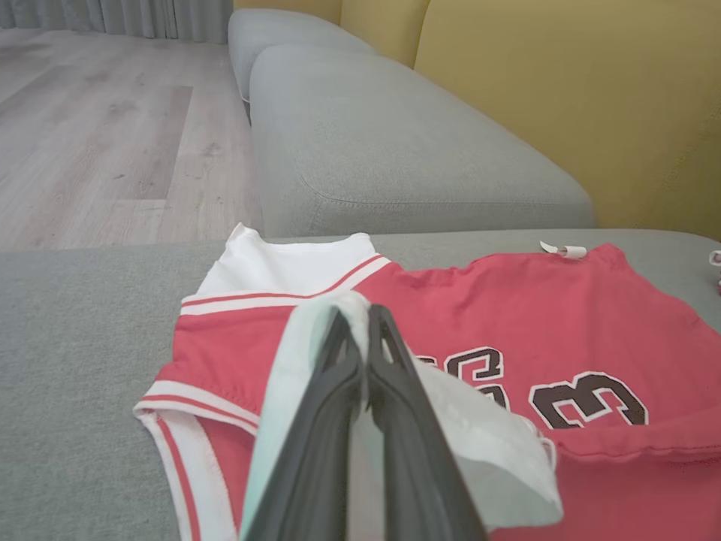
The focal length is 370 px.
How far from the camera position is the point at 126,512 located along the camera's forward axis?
150 millimetres

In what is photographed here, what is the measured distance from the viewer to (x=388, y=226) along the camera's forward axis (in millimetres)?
523

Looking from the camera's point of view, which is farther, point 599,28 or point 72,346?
point 599,28

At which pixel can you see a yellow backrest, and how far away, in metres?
(617, 98), 0.671 metres

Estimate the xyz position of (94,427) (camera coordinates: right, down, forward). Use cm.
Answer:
(-13.4, 7.9, 17.7)

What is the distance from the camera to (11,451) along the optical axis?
0.533 feet

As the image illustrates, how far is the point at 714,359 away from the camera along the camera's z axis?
273mm

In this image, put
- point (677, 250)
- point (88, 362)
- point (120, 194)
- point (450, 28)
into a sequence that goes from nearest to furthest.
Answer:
1. point (88, 362)
2. point (677, 250)
3. point (120, 194)
4. point (450, 28)

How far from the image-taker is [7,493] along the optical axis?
149 millimetres

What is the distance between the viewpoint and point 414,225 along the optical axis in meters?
0.536

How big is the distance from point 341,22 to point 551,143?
1.999 metres

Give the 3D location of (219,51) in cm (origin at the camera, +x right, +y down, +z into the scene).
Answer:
(-102.5, -159.7, 270.1)

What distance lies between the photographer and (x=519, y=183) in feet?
1.992

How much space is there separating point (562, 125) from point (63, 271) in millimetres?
892

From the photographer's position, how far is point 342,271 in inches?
11.35

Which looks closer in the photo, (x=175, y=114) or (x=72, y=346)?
(x=72, y=346)

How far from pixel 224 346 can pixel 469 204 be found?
445mm

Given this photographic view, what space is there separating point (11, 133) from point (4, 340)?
153.0 centimetres
